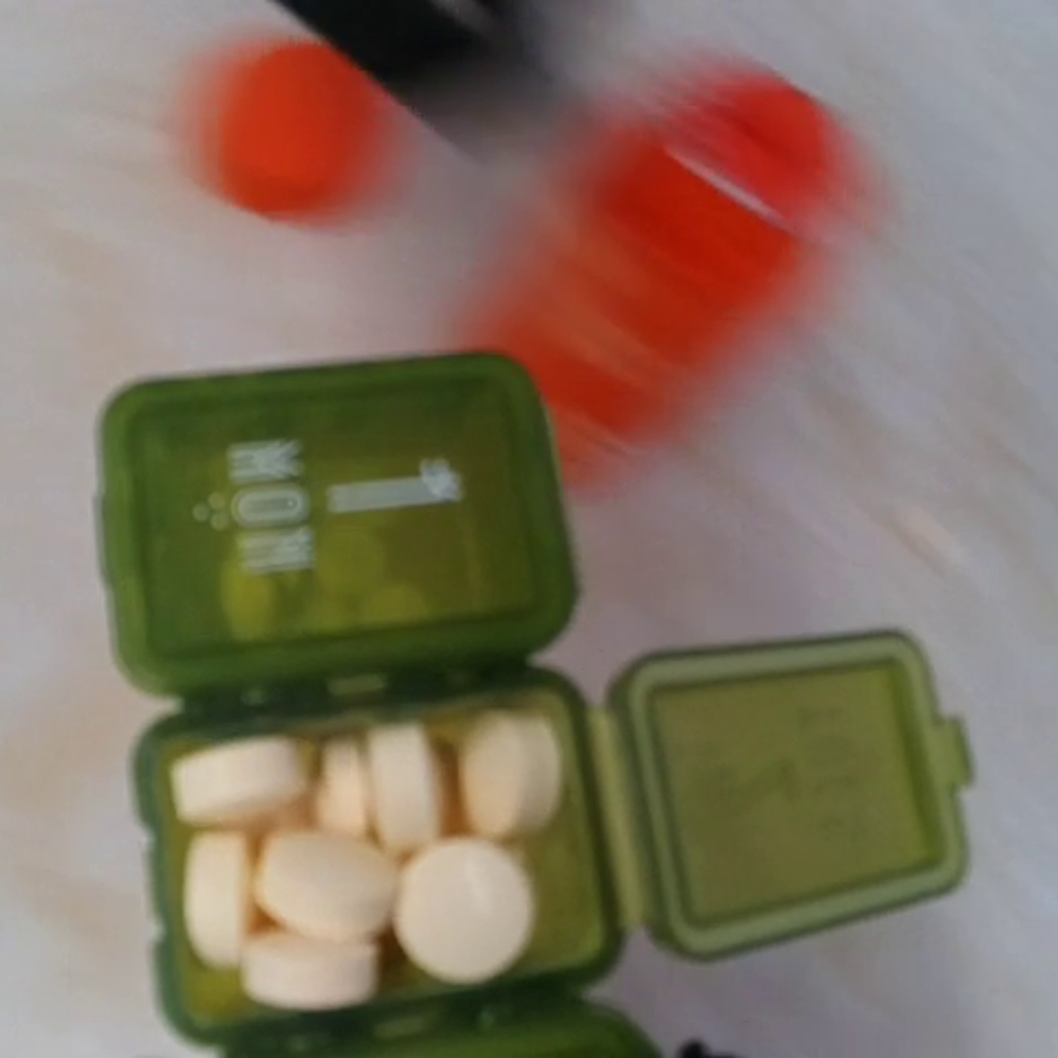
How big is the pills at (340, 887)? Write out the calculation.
Physical size ≈ 1.2 cm
Edge pixels: (254, 874), (393, 895)
Apparent size = sqrt((393 - 254)^2 + (895 - 874)^2) = 141 px
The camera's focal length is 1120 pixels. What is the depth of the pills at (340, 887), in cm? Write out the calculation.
Depth = focal length * physical size / apparent size = 1120 * 1.2 / 141 = 9.5 cm
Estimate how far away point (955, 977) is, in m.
0.25
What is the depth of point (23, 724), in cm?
21.5
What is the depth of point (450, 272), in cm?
28.7
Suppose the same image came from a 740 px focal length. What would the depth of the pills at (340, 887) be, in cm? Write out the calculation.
Depth = focal length * physical size / apparent size = 740 * 1.2 / 141 = 6.3 cm
